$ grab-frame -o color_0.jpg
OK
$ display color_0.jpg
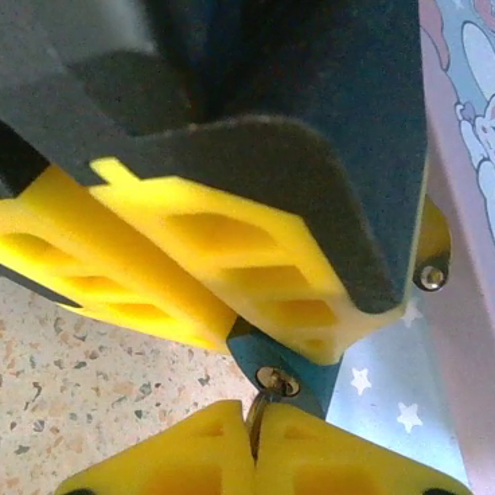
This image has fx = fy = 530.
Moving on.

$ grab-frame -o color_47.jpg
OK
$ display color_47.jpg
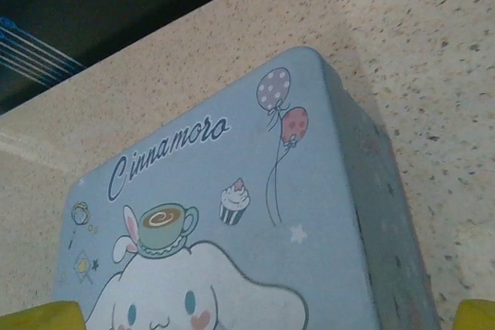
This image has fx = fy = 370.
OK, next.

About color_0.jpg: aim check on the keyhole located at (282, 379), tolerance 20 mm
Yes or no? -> Yes
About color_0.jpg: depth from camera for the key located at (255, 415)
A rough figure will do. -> 85 mm
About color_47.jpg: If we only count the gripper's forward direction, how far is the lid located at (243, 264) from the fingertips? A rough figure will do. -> 30 mm
